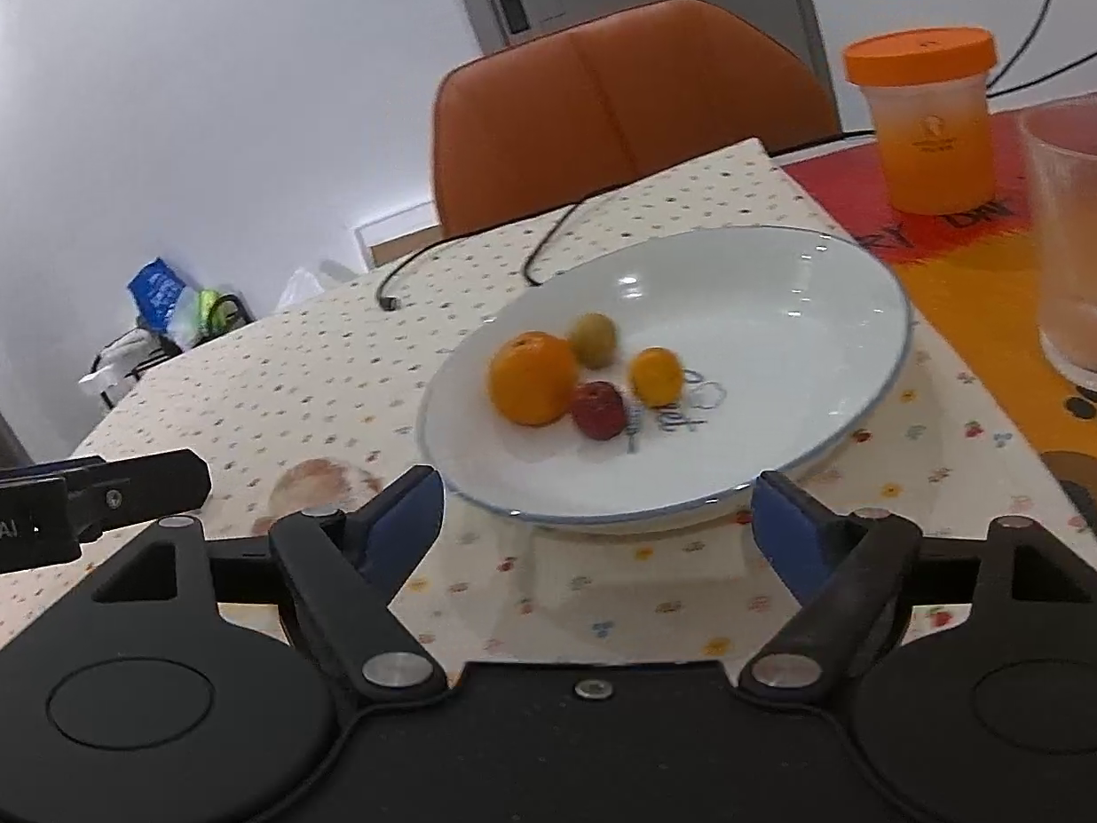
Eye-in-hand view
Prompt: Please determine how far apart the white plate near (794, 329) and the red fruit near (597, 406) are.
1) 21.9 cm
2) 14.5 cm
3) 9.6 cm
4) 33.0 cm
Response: 3

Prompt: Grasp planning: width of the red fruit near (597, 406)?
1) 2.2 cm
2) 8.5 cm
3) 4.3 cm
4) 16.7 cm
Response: 1

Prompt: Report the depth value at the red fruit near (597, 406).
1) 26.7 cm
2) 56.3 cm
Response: 1

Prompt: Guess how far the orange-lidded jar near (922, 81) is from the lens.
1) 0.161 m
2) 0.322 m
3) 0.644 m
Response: 2

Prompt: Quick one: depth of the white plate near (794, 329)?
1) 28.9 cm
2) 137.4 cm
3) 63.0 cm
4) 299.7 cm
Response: 1

